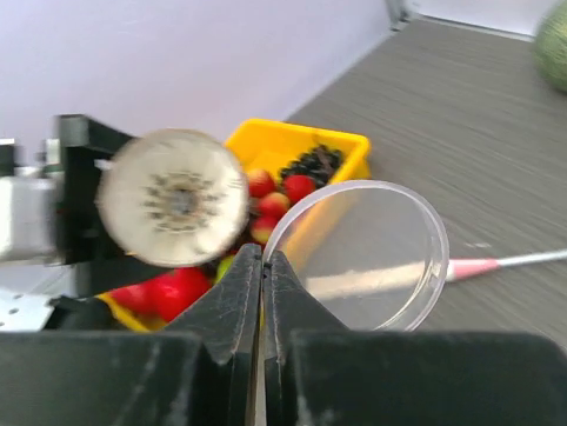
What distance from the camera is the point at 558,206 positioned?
1.651 feet

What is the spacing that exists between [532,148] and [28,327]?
61.6 cm

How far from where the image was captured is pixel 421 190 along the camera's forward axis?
1.958ft

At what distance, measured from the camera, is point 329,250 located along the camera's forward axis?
0.169 metres

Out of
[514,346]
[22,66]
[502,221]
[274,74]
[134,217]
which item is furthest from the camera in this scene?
[274,74]

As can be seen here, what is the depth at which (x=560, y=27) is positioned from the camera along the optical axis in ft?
1.722

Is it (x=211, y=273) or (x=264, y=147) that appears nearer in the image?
(x=211, y=273)

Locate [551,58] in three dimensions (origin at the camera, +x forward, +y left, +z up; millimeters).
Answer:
(542, -315, 182)

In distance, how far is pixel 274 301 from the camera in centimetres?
9.7

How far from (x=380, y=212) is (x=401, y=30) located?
2.594ft

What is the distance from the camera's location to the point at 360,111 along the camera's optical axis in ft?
2.463

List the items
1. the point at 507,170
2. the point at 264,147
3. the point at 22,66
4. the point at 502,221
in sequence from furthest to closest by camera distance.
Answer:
the point at 264,147 > the point at 22,66 > the point at 507,170 > the point at 502,221

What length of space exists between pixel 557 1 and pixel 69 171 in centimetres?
67.5

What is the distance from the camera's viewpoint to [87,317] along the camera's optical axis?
1.665 ft

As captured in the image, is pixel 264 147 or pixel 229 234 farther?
pixel 264 147

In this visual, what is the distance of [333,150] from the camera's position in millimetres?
650

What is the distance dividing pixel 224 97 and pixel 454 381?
831 millimetres

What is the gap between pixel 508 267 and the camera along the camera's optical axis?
19.04 inches

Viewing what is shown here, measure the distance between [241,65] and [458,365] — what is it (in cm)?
83.0

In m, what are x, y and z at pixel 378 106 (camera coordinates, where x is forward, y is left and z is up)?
(0.738, -0.151, 0.171)

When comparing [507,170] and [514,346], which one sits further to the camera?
[507,170]

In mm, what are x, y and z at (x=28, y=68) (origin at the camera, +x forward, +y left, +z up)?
(645, 368, 208)

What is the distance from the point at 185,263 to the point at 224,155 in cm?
5.4
